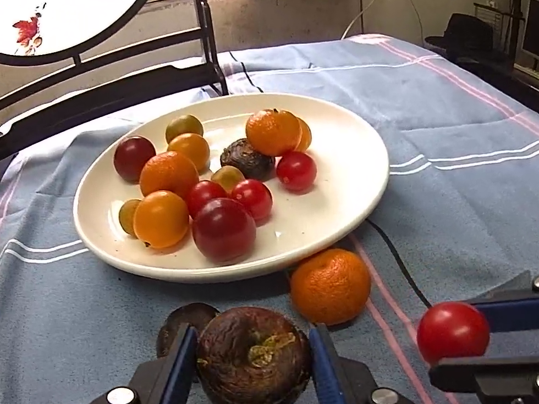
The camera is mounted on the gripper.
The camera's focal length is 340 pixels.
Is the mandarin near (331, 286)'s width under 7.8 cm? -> yep
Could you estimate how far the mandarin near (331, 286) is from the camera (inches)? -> 6.5
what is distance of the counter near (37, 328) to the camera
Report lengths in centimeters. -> 19.7
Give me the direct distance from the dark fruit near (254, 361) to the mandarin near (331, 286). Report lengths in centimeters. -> 7.3
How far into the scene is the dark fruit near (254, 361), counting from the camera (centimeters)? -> 10.6
